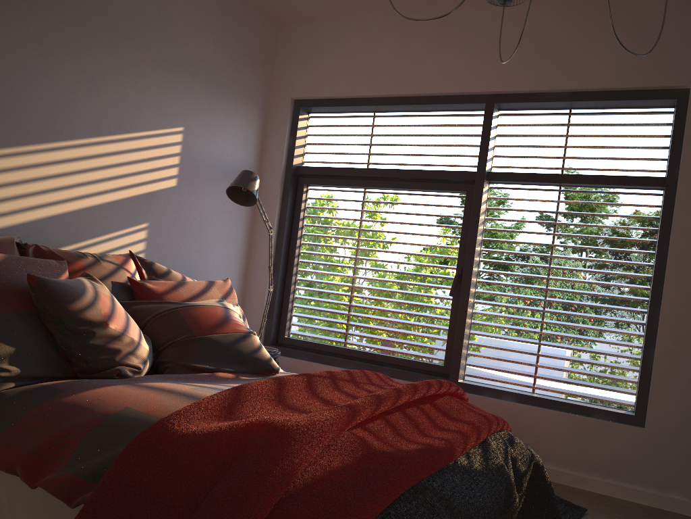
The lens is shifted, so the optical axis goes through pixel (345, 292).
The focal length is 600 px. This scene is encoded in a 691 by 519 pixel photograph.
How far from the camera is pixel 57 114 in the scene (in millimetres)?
3014

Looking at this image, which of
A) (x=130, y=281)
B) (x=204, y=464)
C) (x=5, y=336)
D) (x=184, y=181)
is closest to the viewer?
(x=204, y=464)

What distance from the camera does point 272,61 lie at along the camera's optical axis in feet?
15.0

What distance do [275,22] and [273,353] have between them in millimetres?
2513

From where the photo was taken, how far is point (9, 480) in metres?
1.93

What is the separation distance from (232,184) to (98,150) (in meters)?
0.74

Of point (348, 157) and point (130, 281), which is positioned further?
point (348, 157)

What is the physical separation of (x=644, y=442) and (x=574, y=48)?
7.72 ft

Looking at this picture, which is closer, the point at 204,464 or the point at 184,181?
the point at 204,464

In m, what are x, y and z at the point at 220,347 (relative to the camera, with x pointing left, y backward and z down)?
(0.57, -2.73, 0.25)

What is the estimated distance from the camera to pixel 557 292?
3.76 metres

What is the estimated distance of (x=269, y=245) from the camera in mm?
4103

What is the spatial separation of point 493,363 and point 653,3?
232 centimetres

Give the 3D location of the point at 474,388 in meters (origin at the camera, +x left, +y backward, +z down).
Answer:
(-0.83, -3.84, 0.62)

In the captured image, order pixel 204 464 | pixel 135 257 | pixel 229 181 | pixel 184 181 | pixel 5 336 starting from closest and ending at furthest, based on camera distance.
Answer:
pixel 204 464, pixel 5 336, pixel 135 257, pixel 184 181, pixel 229 181

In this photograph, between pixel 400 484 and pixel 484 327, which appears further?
pixel 484 327

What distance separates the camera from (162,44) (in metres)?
3.57

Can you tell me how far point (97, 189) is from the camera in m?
3.28

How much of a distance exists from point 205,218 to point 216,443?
273cm

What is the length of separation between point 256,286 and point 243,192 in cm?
106

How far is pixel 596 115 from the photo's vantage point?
371 cm

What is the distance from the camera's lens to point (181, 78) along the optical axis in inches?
147

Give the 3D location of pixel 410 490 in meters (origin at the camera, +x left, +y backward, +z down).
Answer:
(-0.18, -1.67, 0.55)
